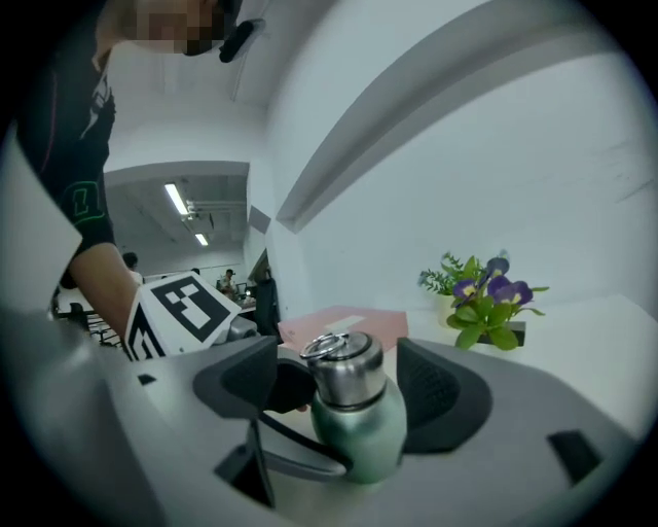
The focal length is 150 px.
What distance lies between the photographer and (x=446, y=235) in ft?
1.274

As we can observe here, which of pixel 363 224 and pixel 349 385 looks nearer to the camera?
pixel 349 385

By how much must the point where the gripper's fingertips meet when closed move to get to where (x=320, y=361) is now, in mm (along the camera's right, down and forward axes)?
(-2, 8, -21)

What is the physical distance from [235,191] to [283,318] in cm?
294.2

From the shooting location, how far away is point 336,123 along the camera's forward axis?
0.464 metres

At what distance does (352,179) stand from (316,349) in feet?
2.384

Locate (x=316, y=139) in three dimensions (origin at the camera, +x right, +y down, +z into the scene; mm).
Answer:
(-84, -549, 583)

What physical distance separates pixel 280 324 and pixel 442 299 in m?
0.466

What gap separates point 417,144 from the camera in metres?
0.396

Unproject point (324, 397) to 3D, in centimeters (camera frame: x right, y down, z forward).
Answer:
(-0.8, 10.1, 9.5)

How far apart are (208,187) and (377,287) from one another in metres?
3.517

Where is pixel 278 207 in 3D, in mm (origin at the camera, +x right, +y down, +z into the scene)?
(-437, -425, 1115)

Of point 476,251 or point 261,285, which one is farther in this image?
point 261,285

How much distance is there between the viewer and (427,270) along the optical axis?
45.3 centimetres

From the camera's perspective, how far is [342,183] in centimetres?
71.9

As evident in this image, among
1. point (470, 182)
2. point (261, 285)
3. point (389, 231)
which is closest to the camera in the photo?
point (470, 182)

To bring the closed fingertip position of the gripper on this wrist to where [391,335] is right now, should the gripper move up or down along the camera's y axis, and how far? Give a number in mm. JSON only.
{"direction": "down", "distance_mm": 104}

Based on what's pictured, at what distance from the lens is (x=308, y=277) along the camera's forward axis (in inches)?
46.17

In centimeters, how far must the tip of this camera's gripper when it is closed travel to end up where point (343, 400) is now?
5.3

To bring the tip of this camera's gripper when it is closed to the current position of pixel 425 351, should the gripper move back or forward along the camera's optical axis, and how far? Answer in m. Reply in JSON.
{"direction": "back", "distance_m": 0.046}

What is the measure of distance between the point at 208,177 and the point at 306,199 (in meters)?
2.582

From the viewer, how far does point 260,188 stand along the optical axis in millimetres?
1225

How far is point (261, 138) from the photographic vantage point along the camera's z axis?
1346mm

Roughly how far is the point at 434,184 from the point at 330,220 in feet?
1.827

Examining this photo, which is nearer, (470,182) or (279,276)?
(470,182)

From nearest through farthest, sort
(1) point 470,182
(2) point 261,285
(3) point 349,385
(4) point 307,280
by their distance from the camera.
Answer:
(3) point 349,385, (1) point 470,182, (4) point 307,280, (2) point 261,285

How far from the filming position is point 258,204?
1193 millimetres
